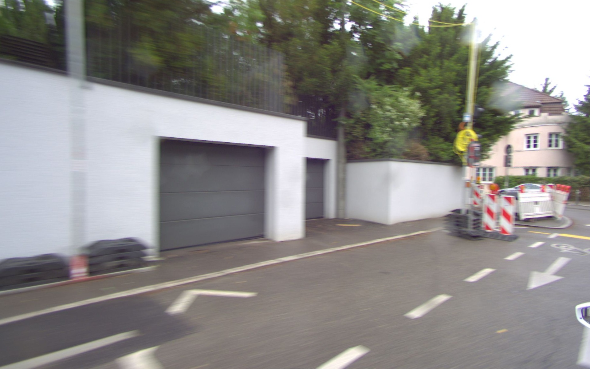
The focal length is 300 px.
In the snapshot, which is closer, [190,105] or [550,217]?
[190,105]

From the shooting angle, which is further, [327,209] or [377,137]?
[327,209]

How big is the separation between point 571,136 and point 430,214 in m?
24.3

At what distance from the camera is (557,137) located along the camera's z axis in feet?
93.6

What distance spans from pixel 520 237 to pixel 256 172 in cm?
721

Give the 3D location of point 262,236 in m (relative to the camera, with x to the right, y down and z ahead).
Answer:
(-0.81, 1.13, 7.12)

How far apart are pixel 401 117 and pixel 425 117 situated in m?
1.79

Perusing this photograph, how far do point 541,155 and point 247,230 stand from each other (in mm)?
32930

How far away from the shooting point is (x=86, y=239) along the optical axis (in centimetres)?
454

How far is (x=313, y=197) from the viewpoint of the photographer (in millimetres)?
10963

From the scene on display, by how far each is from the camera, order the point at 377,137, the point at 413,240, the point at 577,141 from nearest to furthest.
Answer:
the point at 413,240 < the point at 377,137 < the point at 577,141

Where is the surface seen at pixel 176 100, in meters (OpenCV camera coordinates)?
(-2.15, -1.47, 5.39)

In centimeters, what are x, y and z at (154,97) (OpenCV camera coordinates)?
(-242, -145, 513)

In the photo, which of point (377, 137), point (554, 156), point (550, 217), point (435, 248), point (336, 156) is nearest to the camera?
point (435, 248)

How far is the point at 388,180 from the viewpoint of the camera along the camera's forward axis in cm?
989

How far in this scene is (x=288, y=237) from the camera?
718 centimetres

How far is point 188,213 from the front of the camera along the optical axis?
603cm

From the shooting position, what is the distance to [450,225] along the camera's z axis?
8921 mm

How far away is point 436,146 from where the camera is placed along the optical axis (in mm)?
11487

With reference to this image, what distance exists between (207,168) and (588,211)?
18.0 m

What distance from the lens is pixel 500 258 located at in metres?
6.10

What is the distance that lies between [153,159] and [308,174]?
20.3 feet

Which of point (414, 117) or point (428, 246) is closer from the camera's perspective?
point (428, 246)
